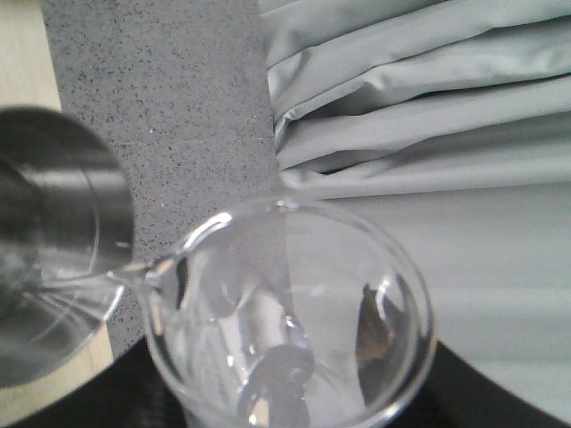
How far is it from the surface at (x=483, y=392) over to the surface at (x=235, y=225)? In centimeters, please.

6.6 cm.

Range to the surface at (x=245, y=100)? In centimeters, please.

48.9 cm.

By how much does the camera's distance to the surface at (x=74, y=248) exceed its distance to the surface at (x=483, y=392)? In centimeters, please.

8.1 cm.

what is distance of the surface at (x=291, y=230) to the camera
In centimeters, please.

12.3 cm.

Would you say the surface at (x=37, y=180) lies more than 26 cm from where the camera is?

Nope.

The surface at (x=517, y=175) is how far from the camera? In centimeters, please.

44.8 cm.

